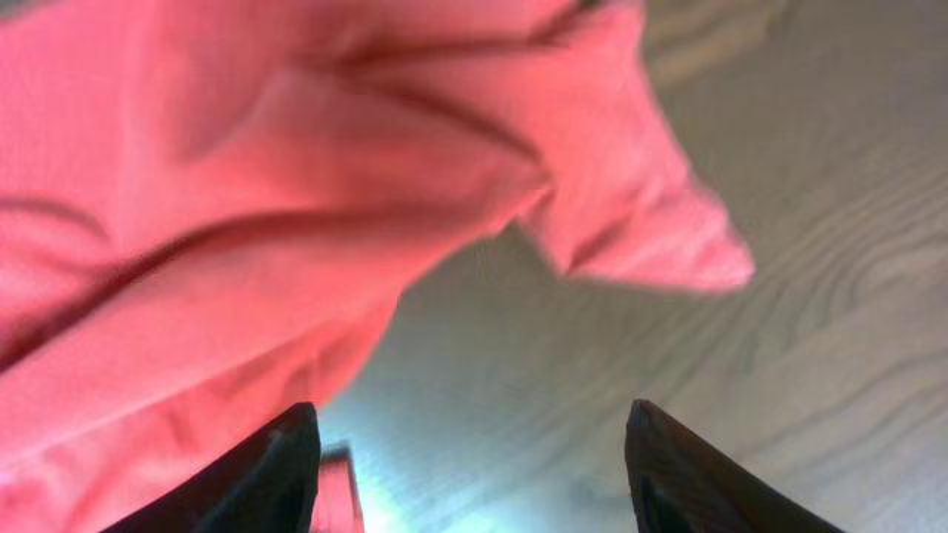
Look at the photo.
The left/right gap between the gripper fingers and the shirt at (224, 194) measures twelve centimetres to the left.
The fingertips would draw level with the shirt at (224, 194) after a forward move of fifteen centimetres.
